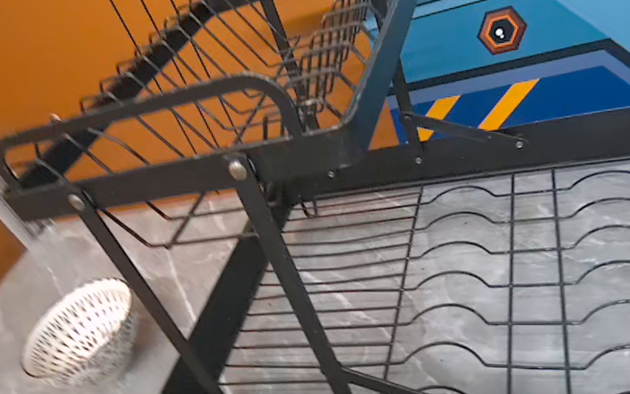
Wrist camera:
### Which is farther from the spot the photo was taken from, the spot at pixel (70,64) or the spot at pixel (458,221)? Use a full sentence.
From the camera's viewpoint, the farther of the spot at pixel (70,64) and the spot at pixel (458,221) is the spot at pixel (70,64).

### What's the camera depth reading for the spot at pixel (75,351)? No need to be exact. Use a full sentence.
Measured from the camera, the spot at pixel (75,351) is 57 centimetres away.

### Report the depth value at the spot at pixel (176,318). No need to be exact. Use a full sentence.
Measured from the camera, the spot at pixel (176,318) is 58 centimetres away.

